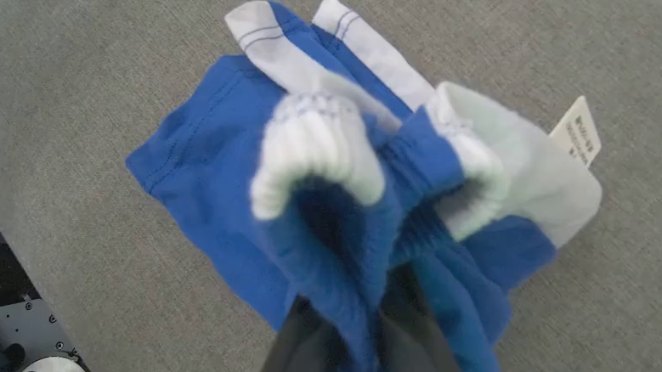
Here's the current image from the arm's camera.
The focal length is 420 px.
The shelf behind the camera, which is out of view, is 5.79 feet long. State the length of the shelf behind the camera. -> The shelf behind the camera is 5.79 feet long.
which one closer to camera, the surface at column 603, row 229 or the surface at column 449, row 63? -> The surface at column 603, row 229, it seems.
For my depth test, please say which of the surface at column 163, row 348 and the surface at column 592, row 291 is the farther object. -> The surface at column 163, row 348 is more distant.
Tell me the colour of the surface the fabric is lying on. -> The surface is grey.
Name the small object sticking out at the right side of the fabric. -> A white tag with dark print
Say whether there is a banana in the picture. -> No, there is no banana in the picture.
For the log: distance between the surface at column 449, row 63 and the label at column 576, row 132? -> They're about 3.0 inches apart.
